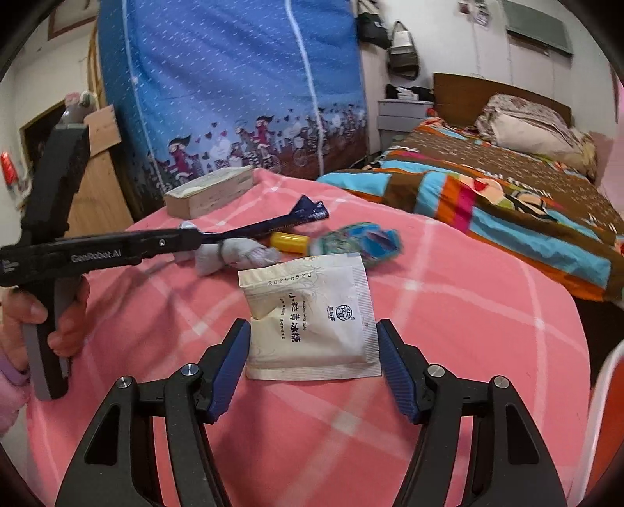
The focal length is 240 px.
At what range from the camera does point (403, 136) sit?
168.4 centimetres

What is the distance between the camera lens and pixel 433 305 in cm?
13.7

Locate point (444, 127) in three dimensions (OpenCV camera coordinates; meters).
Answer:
(1.023, -1.006, 1.402)

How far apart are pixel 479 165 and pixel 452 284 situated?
3.130 ft

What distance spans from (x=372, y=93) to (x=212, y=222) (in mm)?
1965

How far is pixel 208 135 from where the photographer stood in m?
0.69

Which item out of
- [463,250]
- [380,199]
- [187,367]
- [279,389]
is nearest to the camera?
[187,367]

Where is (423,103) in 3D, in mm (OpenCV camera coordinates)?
(943, -1297, 1498)

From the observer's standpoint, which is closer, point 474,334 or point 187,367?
point 187,367

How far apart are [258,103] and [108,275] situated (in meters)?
0.85

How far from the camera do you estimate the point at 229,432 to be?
0.09m

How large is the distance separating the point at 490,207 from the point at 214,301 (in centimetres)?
50.7

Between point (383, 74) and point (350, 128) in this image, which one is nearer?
point (350, 128)

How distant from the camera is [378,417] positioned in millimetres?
89

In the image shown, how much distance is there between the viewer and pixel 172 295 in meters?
0.17

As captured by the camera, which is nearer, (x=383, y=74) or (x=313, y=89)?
(x=313, y=89)

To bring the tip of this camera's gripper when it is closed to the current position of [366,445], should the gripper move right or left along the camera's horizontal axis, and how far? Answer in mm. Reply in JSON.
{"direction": "right", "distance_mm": 23}

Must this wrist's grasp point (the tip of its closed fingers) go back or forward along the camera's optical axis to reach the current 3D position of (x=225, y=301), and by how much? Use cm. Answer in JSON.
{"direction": "forward", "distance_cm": 3.3}

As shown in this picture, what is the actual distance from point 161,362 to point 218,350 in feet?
0.25

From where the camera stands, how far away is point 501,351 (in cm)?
10.0

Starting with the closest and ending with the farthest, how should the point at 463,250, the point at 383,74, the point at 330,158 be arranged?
the point at 463,250, the point at 330,158, the point at 383,74

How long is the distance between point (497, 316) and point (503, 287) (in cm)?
3.4

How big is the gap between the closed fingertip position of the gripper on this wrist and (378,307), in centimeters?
4.4

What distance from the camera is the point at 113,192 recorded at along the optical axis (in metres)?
0.61

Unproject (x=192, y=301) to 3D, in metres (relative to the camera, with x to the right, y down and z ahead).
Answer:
(-0.088, 0.031, 0.164)

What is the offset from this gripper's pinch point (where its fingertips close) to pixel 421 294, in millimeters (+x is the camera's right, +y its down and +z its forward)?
(73, -14, 18)

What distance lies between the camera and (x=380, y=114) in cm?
171.3
